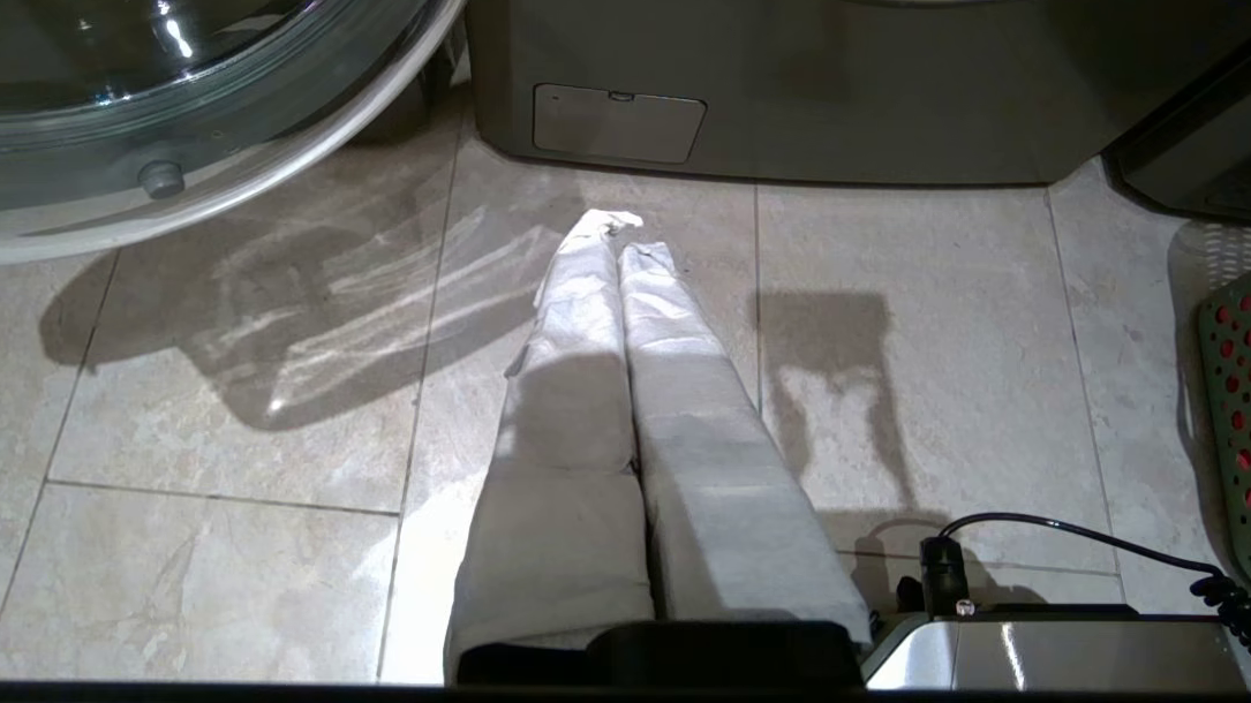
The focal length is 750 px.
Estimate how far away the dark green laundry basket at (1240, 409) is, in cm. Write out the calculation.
True size: about 27.0 cm
Edge pixels: (1240, 278), (1240, 567)
Size in the image = 567 - 278 = 289 px
Depth = focal length * true size / size in the image = 750 * 27.0 / 289 = 70.1 cm
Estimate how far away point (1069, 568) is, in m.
0.680
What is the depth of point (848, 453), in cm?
71.5
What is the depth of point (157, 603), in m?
0.646
